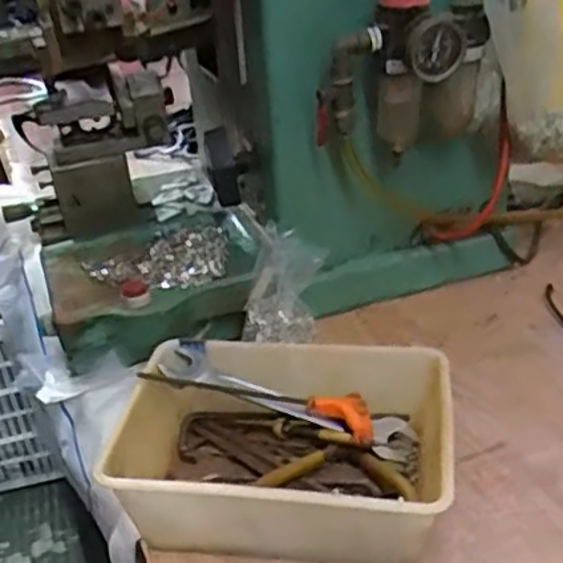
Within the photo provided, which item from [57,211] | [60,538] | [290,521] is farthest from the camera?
[60,538]

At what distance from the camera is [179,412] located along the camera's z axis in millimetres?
548

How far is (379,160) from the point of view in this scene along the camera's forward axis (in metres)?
0.630

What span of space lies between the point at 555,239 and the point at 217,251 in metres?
0.345

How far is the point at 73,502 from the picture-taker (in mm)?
1545

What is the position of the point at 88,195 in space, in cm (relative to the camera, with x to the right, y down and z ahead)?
(-18.9, -8.3, 76.6)

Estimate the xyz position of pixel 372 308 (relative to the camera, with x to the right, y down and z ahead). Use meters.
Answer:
(0.083, 0.025, 0.712)

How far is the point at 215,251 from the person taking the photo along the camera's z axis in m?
0.690

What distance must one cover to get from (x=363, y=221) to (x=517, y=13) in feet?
0.653

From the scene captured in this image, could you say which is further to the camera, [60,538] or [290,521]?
[60,538]

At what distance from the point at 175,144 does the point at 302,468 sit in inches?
28.13

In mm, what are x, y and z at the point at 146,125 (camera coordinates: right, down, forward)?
(-126, -145, 738)

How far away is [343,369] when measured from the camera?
1.753 feet

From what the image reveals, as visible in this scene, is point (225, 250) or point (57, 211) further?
point (57, 211)

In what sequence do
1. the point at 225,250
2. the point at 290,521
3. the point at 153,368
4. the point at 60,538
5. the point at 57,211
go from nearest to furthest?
the point at 290,521 → the point at 153,368 → the point at 225,250 → the point at 57,211 → the point at 60,538

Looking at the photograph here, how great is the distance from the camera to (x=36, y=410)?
1.486 meters

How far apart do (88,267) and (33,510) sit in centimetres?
104.9

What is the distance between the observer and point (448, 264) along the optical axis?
725 mm

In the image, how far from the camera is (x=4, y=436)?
1.512 metres

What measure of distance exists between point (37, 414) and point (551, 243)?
3.553 ft

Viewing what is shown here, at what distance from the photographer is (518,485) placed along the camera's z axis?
0.504 m

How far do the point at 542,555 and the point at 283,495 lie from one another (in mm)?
163

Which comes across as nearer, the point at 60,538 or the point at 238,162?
the point at 238,162
